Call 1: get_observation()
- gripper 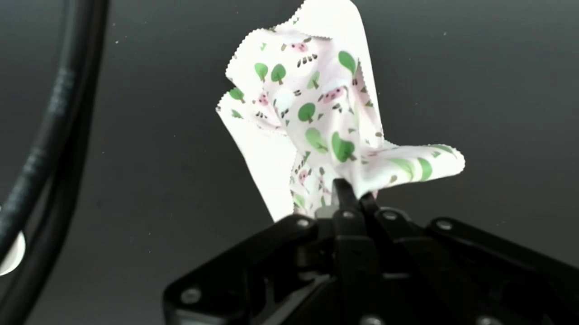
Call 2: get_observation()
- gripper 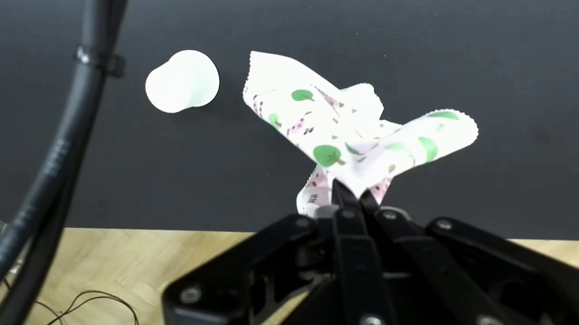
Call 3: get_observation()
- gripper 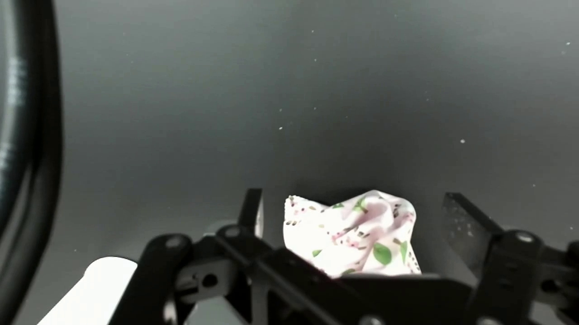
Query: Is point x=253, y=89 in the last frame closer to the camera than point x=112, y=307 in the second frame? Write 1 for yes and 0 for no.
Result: 1
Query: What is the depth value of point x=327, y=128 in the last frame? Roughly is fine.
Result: 23 centimetres
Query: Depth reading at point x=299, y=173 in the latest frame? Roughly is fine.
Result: 25 centimetres
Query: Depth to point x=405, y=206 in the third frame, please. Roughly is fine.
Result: 22 centimetres
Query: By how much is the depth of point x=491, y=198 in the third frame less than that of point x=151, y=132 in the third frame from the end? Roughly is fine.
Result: 6 centimetres
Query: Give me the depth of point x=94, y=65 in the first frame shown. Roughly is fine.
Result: 27 centimetres
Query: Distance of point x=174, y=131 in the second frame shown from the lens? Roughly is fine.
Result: 58 centimetres
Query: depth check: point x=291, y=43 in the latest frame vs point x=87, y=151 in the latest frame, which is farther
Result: point x=87, y=151 in the latest frame
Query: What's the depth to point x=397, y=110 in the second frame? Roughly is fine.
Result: 56 centimetres
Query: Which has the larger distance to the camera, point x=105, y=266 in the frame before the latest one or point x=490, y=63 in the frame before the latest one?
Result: point x=105, y=266 in the frame before the latest one
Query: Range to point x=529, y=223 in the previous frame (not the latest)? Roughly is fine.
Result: 64 centimetres
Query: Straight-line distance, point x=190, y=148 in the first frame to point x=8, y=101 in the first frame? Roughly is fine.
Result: 15 centimetres
